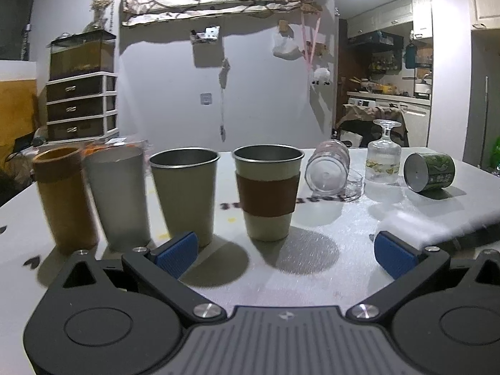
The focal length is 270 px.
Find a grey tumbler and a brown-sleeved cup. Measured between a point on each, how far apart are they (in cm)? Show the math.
Grey tumbler: pixel (114, 170), depth ≈ 23.6 cm
Brown-sleeved cup: pixel (267, 173), depth ≈ 28.1 cm
Gap in the image plane ≈ 15.8 cm
Depth gap = 28.1 - 23.6 = 4.5 cm
Distance = √(gap in the image plane² + depth gap²) = √(15.8² + 4.5²) = 16.4 cm
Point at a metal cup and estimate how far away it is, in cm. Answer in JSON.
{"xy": [184, 173], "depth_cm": 25.4}
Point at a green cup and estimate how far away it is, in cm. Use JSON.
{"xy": [427, 171], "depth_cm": 44.2}
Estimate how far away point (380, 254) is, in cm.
12.9
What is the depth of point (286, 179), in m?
0.290
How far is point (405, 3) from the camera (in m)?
2.094
